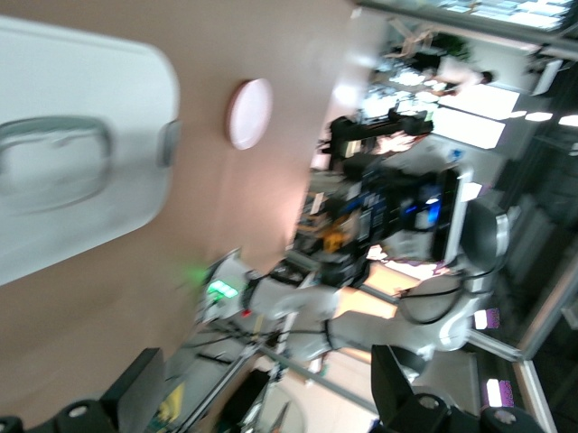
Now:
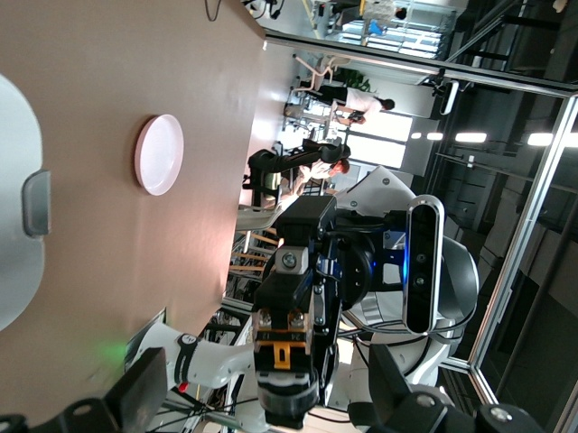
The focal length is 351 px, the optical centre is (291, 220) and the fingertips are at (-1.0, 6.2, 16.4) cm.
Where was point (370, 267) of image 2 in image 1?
[404, 212]
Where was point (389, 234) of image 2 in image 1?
[425, 190]
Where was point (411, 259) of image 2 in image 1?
[439, 210]
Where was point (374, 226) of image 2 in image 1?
[410, 181]
